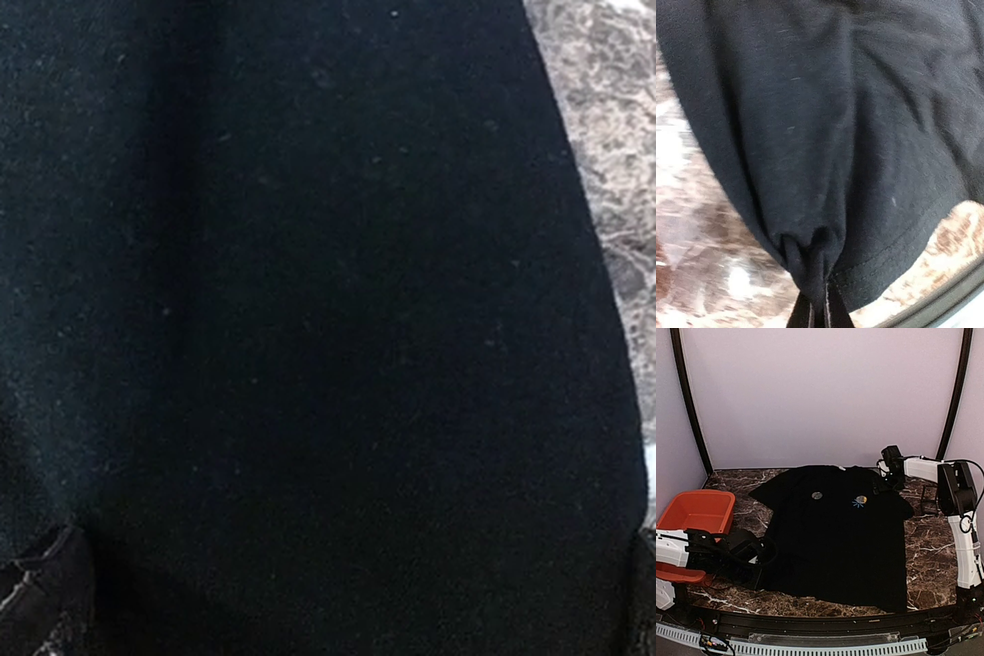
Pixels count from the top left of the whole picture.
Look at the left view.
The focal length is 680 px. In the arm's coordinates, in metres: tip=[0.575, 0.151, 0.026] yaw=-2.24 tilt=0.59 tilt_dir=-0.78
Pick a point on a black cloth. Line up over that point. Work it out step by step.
Black cloth: pixel (235, 249)
Spot straight below the gripper: (357, 573)
Error right in the image ≈ -0.018 m
Error up in the image ≈ 0.050 m
Image right, in the arm's axes = (cos(yaw), sin(yaw)) = (cos(-2.24), sin(-2.24)) = (-0.620, -0.784)
Image up, in the arm's axes = (-sin(yaw), cos(yaw)) = (0.784, -0.620)
Move = error right * image right + error up * image up = -0.018 * (-0.620, -0.784) + 0.050 * (0.784, -0.620) = (0.050, -0.017) m
New position = tip + move = (0.575, 0.151) + (0.050, -0.017) = (0.625, 0.134) m
Length of the move = sqrt(0.050^2 + (-0.017)^2) = 0.053 m
Already lined up (within 0.02 m)? 0.053 >= 0.02, so no
